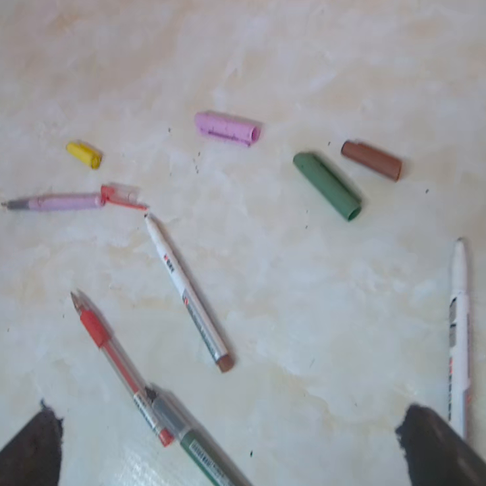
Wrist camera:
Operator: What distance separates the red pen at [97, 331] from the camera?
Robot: 33.6 cm
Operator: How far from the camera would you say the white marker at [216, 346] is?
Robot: 29.4 cm
